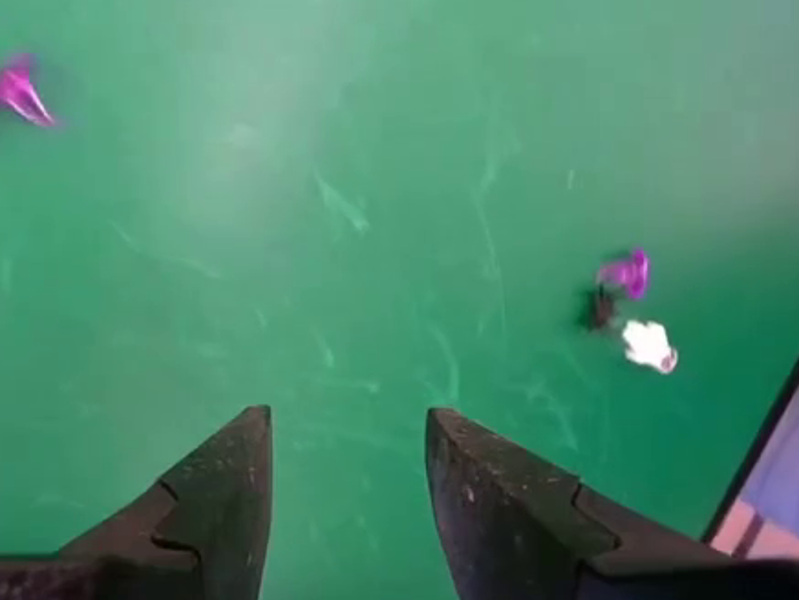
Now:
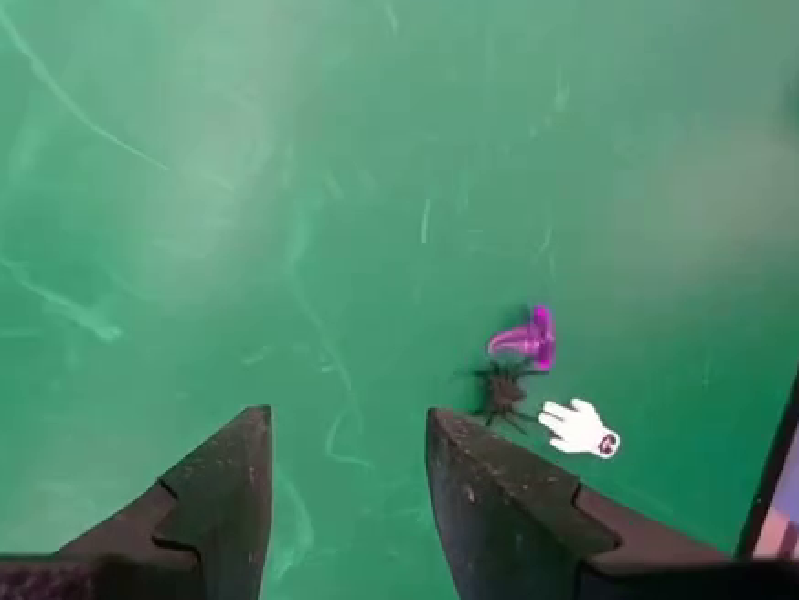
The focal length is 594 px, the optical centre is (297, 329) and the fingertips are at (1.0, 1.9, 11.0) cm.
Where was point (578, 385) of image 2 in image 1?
[655, 312]
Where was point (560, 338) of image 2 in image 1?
[649, 274]
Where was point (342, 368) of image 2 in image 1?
[499, 274]
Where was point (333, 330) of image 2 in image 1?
[496, 241]
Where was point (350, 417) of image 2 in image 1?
[497, 311]
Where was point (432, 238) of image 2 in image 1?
[574, 186]
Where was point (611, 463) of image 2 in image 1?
[667, 378]
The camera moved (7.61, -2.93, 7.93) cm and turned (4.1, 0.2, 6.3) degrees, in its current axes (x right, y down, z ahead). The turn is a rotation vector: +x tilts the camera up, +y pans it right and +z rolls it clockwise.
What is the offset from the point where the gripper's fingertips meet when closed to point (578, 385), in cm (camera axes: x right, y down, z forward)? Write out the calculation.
Same point in image 1: (655, 312)
Lens distortion: small
Corrected for the turn = (655, 312) rotated by (-4.1, -0.2, -6.3) degrees = (650, 315)
Disparity in x = 650 - 578 = 72 px
Pixels from centre = 650 - 297 = 353 px
Depth = (focal length · move right - pixels from centre · move ahead) / disparity = (594 · 7.61 - 353 · 7.93) / 72 = (4520.34 - 2799.29) / 72 = 1721.05 / 72 = 23.9 cm
Right of the camera = (x - centre x) · depth / focal length = (578 - 297) · 23.9 / 594 = 11.3 cm
Down from the camera = (y - centre y) · depth / focal length = (385 - 329) · 23.9 / 594 = 2.3 cm
From the fingertips = (right, down, depth) - fingertips = (11.3, 2.3, 23.9) - (1.0, 1.9, 11.0) = (10.3, 0.4, 12.9) cm
Between the fingers? no
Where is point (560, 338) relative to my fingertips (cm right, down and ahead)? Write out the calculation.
Same point in image 1: (649, 274)
Lens distortion: small
Corrected for the turn = (649, 274) rotated by (-4.1, -0.2, -6.3) degrees = (638, 279)
Disparity in x = 638 - 560 = 78 px
Pixels from centre = 638 - 297 = 341 px
Depth = (focal length · move right - pixels from centre · move ahead) / disparity = (594 · 7.61 - 341 · 7.93) / 78 = (4520.34 - 2704.13) / 78 = 1816.21 / 78 = 23.3 cm
Right of the camera = (x - centre x) · depth / focal length = (560 - 297) · 23.3 / 594 = 10.3 cm
Down from the camera = (y - centre y) · depth / focal length = (338 - 329) · 23.3 / 594 = 0.4 cm
From the fingertips = (right, down, depth) - fingertips = (10.3, 0.4, 23.3) - (1.0, 1.9, 11.0) = (9.3, -1.5, 12.3) cm
Between the fingers? no
